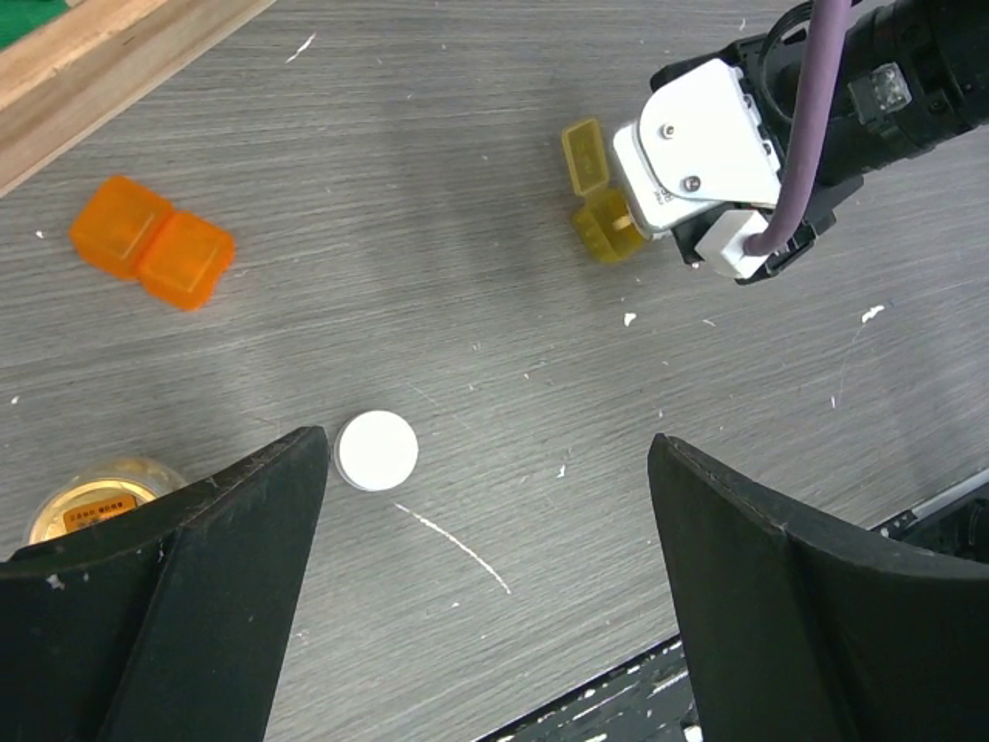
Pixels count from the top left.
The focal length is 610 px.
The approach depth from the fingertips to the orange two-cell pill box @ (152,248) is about 123mm.
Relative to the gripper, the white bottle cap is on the left.
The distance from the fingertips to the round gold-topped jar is 123mm.
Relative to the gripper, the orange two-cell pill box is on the left.
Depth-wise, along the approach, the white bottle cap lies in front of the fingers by 76mm.
